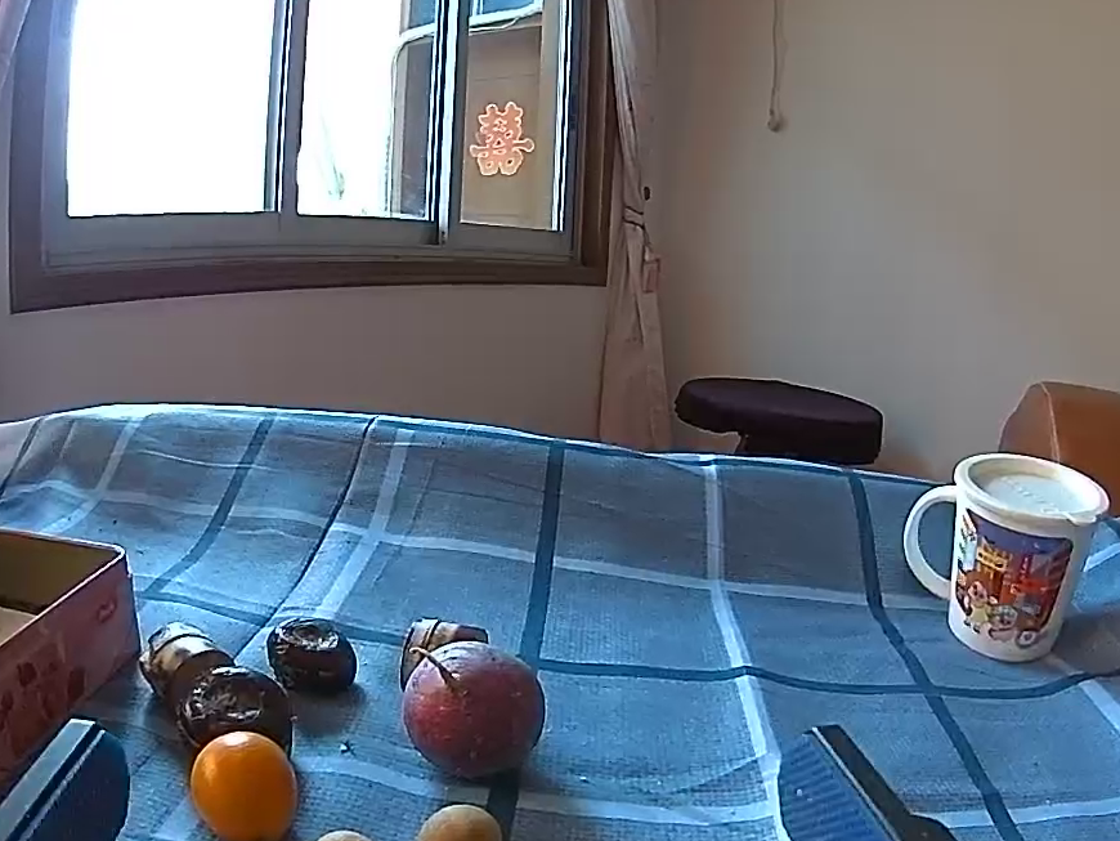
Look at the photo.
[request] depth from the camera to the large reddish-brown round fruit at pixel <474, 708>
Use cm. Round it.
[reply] 26 cm
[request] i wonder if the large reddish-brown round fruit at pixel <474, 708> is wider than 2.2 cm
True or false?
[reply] true
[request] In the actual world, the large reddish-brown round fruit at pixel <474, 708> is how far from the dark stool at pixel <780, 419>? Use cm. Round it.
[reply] 191 cm
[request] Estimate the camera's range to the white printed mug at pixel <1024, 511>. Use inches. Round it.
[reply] 13 in
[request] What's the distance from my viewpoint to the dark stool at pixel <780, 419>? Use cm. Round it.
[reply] 195 cm
